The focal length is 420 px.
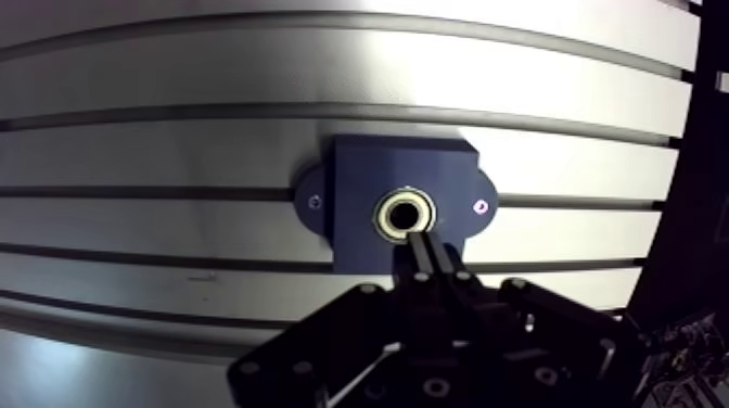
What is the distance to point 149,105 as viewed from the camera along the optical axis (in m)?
0.214

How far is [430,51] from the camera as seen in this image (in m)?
0.207

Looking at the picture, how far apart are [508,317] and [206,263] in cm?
21.0

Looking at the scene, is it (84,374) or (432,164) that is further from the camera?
(84,374)

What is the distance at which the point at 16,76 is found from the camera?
199mm

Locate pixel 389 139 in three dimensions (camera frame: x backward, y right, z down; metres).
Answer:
(-0.219, 0.022, -0.037)

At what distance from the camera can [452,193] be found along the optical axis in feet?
0.712

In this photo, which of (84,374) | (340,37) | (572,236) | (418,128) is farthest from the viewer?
(84,374)

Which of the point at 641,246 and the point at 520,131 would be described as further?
the point at 641,246

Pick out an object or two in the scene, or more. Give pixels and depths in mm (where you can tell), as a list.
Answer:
- dark blue housing block [363, 178]: 212 mm
- metal bearing ring [383, 217]

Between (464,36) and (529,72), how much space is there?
4.3cm

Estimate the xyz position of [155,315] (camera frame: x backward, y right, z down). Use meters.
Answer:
(-0.282, -0.145, 0.080)

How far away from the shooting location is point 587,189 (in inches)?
9.57

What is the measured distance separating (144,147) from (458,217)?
186 mm

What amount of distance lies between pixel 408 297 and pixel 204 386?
24.7cm

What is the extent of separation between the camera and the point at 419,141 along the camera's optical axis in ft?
0.718

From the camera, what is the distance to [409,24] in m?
0.207

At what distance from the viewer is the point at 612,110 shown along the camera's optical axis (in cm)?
22.0
